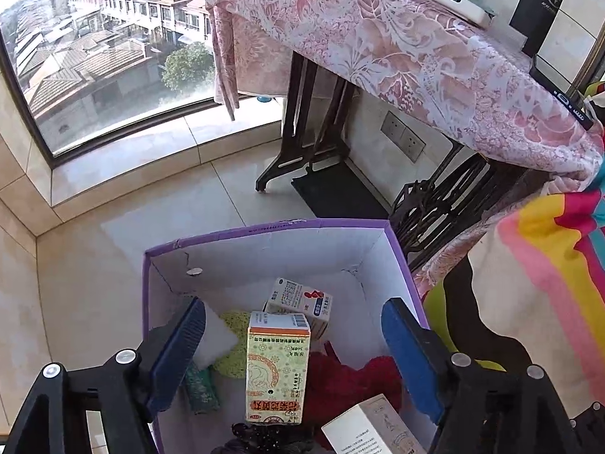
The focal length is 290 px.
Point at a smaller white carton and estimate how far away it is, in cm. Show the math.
Pixel: (302, 301)
Edges: (270, 294), (328, 319)
Size in the image = √((328 - 270)² + (319 - 294)²) = 63 px
True size ≈ 6.8 cm
Distance = focal length · true size / size in the image = 290 · 6.8 / 63 = 31.3 cm
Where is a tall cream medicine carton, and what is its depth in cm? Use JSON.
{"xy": [277, 368], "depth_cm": 22.9}
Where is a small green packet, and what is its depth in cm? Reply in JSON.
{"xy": [202, 391], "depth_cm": 24.5}
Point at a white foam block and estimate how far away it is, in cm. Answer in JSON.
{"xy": [218, 335], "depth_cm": 27.1}
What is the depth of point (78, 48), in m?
0.609
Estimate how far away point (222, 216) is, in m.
0.904
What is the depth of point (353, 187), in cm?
96.7
